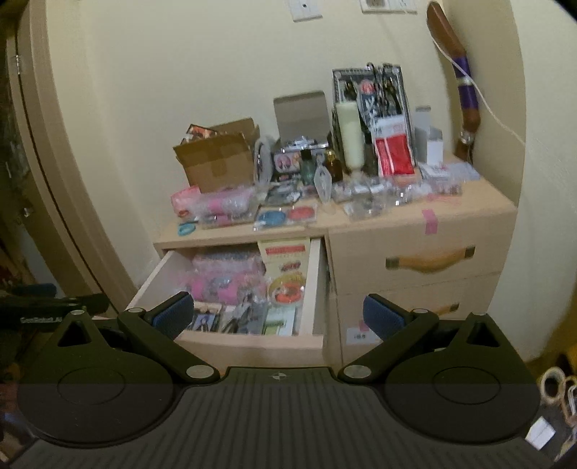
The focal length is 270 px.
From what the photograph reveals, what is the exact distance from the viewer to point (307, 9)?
530 mm

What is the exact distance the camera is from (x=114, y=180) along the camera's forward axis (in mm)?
923

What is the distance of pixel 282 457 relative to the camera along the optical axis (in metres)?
0.04

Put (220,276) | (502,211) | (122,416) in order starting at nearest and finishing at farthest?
(122,416), (502,211), (220,276)

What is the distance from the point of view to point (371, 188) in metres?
0.55

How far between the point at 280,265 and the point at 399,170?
1.150 ft

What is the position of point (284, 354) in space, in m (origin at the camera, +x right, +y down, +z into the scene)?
(0.000, 0.146, 0.310)

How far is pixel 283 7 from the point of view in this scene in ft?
1.76

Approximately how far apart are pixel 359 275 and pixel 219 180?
430 millimetres

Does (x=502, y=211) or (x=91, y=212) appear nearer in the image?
(x=502, y=211)

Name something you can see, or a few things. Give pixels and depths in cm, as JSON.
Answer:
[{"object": "round orange tin", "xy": [286, 288], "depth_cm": 51.6}]

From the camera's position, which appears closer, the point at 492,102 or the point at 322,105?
the point at 492,102

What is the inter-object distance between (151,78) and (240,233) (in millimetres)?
665

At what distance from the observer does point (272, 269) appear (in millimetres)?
509

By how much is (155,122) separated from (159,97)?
0.09m

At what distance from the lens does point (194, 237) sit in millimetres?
546

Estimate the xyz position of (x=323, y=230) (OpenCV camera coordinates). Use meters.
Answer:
(0.069, -0.011, 0.476)

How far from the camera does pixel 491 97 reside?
1.383ft
